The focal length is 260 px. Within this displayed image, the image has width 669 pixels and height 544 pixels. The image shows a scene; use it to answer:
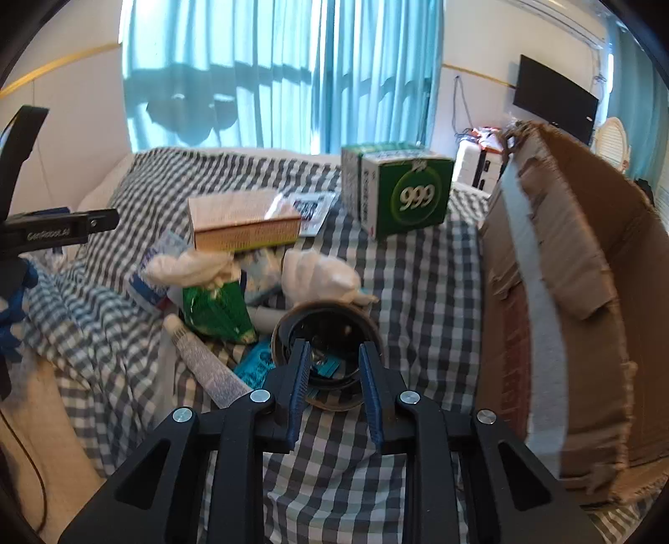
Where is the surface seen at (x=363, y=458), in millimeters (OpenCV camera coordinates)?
(22, 127, 154)

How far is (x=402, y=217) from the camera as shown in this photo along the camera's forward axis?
232mm

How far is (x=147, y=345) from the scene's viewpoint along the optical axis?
0.22 metres

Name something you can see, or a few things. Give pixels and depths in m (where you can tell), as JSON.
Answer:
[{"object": "green packet", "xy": [217, 309], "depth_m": 0.192}, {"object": "tan box", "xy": [244, 226], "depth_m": 0.217}, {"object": "dark tin", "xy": [326, 330], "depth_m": 0.185}, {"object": "silver tube", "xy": [205, 360], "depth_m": 0.192}, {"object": "cardboard box", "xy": [564, 293]}]

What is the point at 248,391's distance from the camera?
18.4 centimetres

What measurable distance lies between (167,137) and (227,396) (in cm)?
105.1

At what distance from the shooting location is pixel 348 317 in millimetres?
176

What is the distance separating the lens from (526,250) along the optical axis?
12.9cm

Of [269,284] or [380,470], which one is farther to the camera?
[269,284]

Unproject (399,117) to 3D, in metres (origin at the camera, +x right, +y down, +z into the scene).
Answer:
(0.504, -1.252, 1.653)

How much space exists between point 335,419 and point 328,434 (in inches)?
0.50

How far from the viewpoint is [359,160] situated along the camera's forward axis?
0.21 metres

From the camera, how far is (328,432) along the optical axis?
0.17m

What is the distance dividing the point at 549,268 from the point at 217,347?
258mm

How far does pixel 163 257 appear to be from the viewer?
7.09 inches

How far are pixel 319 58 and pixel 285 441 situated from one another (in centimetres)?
221.2

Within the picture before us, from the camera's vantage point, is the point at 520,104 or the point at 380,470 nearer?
the point at 380,470

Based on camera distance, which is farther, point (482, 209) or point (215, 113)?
point (215, 113)
